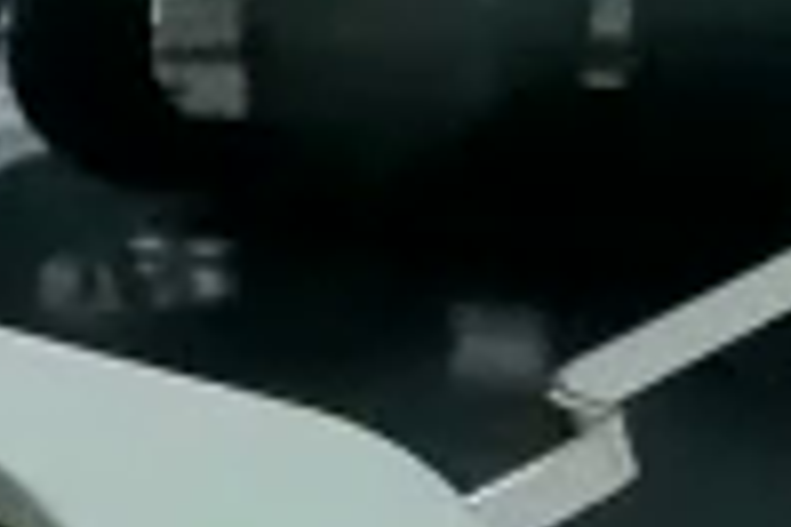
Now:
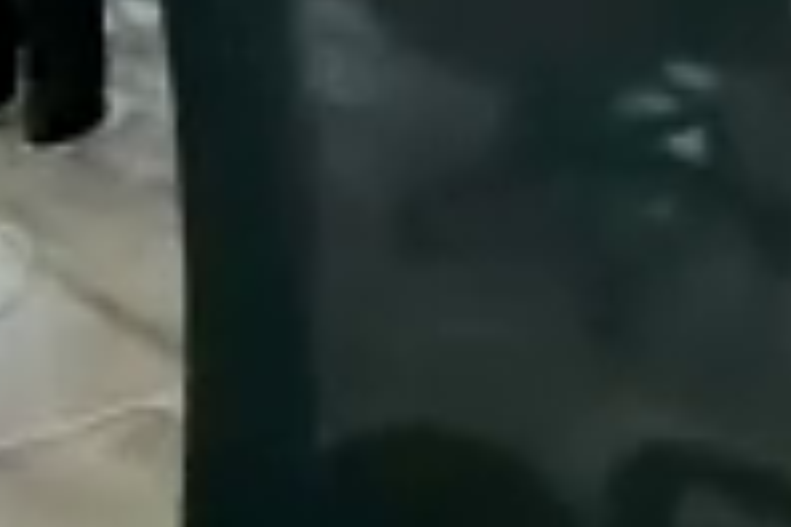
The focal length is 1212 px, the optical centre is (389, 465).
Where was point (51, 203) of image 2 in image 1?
out of view
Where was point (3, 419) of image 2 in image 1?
out of view
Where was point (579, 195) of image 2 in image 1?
out of view
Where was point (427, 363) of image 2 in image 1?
out of view
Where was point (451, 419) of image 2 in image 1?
out of view
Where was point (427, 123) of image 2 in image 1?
out of view
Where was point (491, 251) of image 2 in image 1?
out of view
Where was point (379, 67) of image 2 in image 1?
out of view
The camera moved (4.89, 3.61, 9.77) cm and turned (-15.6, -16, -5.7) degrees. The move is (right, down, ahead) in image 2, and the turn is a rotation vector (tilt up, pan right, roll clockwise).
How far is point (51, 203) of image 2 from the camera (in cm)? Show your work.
Match in image 1: out of view, so can't triangulate
Depth by eye: about 223.2 cm
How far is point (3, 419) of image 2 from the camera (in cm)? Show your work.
Match in image 1: out of view, so can't triangulate
Depth by eye: about 173.0 cm
